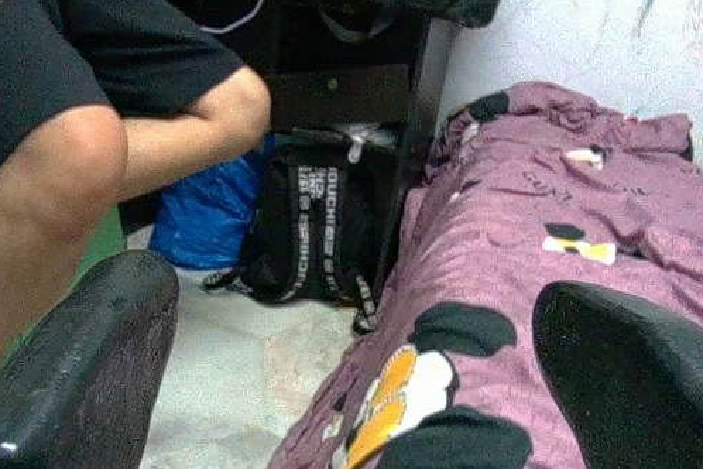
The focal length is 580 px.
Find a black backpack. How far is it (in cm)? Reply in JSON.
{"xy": [312, 242], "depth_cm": 127.0}
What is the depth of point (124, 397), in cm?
7.7
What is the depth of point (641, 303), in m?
0.083
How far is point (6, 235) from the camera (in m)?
0.607
